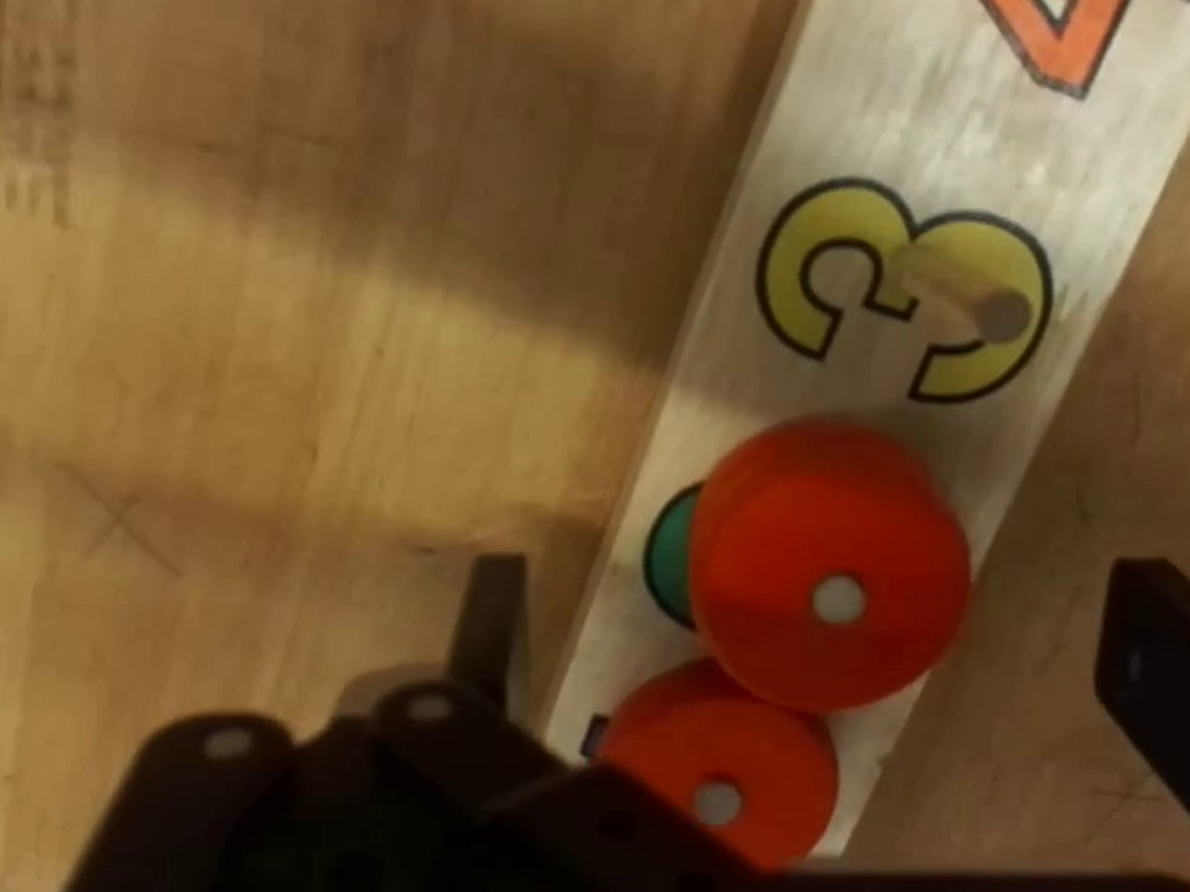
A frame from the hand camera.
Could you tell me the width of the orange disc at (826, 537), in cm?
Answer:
around 3.6 cm
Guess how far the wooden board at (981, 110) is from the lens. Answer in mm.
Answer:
around 151 mm
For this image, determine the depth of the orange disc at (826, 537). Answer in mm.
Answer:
around 148 mm
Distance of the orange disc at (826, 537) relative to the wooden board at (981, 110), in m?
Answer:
around 0.059 m
